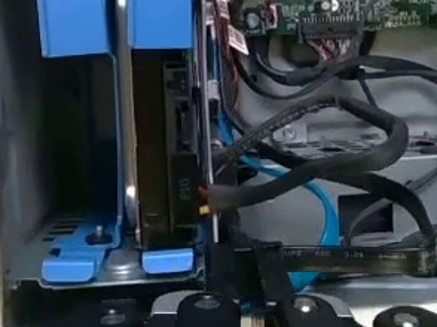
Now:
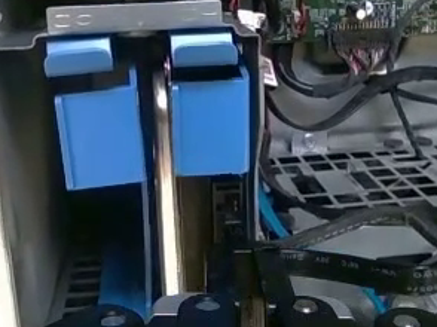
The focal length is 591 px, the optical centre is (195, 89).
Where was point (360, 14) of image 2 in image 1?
[325, 5]
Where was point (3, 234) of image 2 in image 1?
out of view
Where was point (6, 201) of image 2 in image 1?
out of view
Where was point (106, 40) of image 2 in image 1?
out of view
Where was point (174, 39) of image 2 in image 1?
out of view
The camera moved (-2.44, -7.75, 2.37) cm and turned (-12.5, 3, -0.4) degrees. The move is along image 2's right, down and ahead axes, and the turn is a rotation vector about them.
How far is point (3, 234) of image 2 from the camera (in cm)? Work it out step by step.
Match in image 1: out of view, so can't triangulate
Estimated depth: about 14.9 cm
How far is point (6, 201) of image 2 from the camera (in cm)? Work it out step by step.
Match in image 1: out of view, so can't triangulate
Estimated depth: about 15.2 cm
